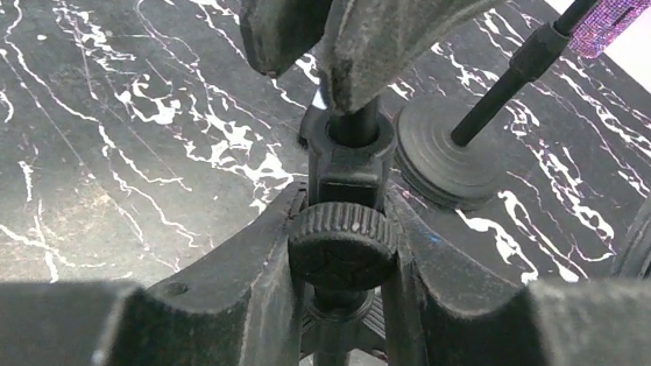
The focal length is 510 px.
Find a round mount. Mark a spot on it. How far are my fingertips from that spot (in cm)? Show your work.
Where the fingertips would meet: pixel (342, 196), depth ≈ 14.9 cm
Round mount: pixel (453, 173), depth ≈ 40.6 cm
Ahead = object depth - fingertip depth = 40.6 - 14.9 = 25.7 cm
Right of the fingertips ≈ 8.5 cm
Down from the fingertips ≈ 1.2 cm
Straight-line distance = √(ahead² + right² + down²) = √(25.7² + 8.5² + 1.2²) = 27.1 cm
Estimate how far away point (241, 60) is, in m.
0.413
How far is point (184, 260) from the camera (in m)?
0.303
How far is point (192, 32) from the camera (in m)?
0.409
